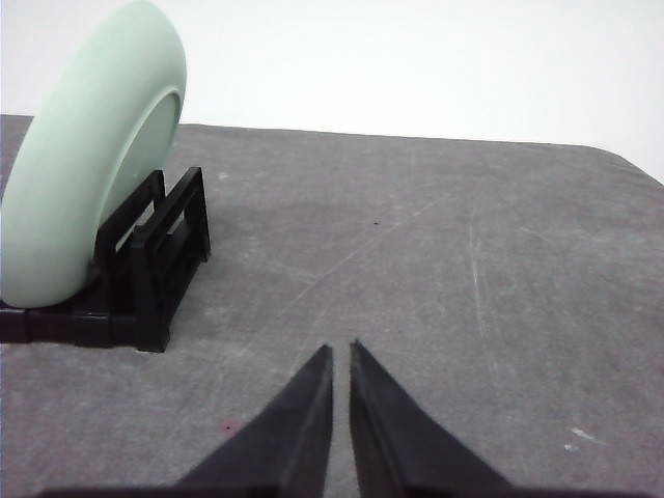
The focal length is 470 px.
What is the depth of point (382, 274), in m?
0.387
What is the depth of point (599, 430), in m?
0.265
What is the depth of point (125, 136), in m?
0.238
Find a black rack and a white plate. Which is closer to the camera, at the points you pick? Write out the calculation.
Black rack: at (128, 305), depth ≈ 29.9 cm
White plate: at (102, 130), depth ≈ 22.4 cm
Depths: 22.4 < 29.9
Closer: white plate
